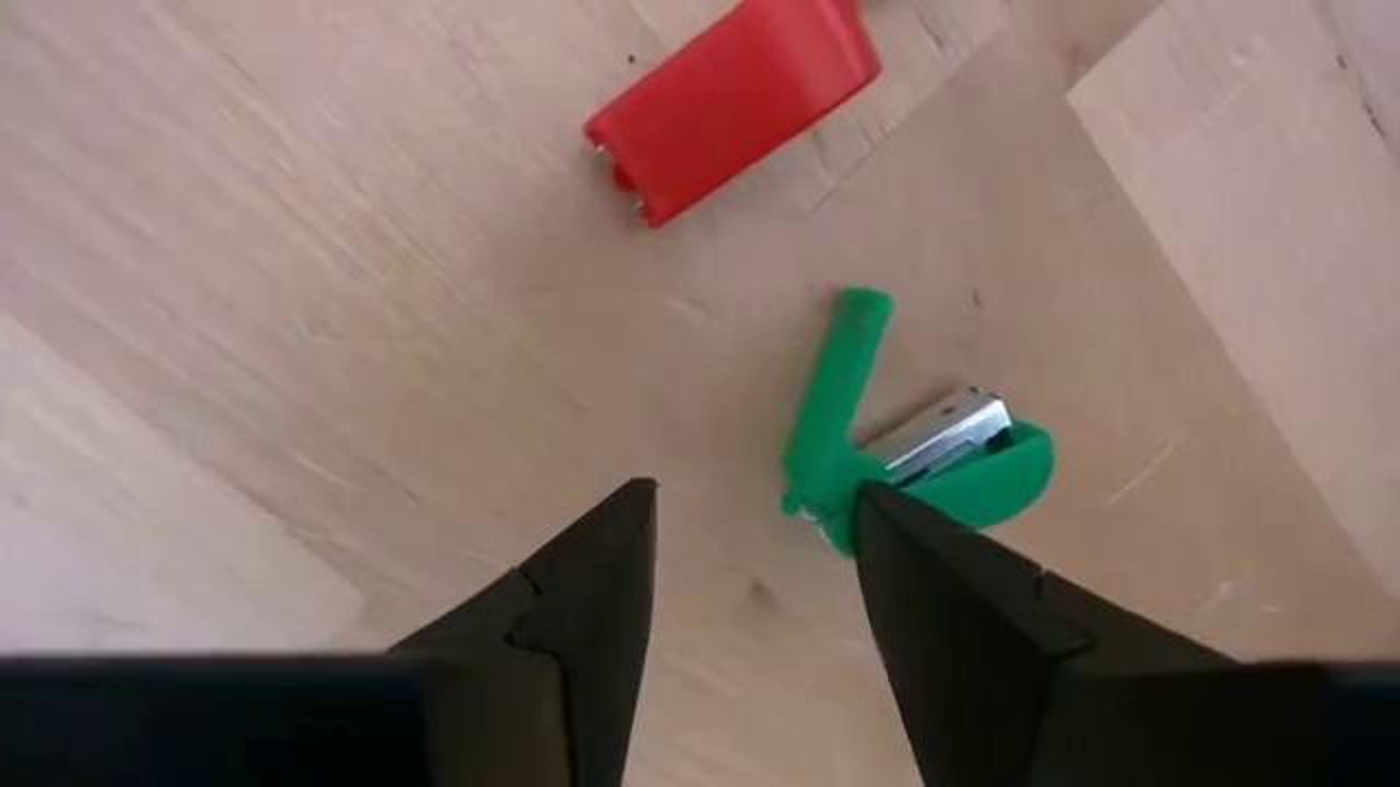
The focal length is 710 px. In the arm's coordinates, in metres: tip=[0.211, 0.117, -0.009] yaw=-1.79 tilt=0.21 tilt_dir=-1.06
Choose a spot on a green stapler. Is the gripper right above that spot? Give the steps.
Green stapler: pixel (897, 447)
Spot straight below the gripper: (764, 511)
Error right in the image: about 0.020 m
Error up in the image: about 0.010 m
Image right, in the arm's axes = (cos(yaw), sin(yaw)) = (cos(-1.79), sin(-1.79)) = (-0.217, -0.976)
Image up, in the arm's axes = (-sin(yaw), cos(yaw)) = (0.976, -0.217)
Move = error right * image right + error up * image up = 0.020 * (-0.217, -0.976) + 0.010 * (0.976, -0.217) = (0.005, -0.022) m
Goal = tip + move = (0.211, 0.117) + (0.005, -0.022) = (0.216, 0.095) m
Length of the move = sqrt(0.005^2 + (-0.022)^2) = 0.023 m
Lined up (within 0.02 m)? 0.023 >= 0.02, so no
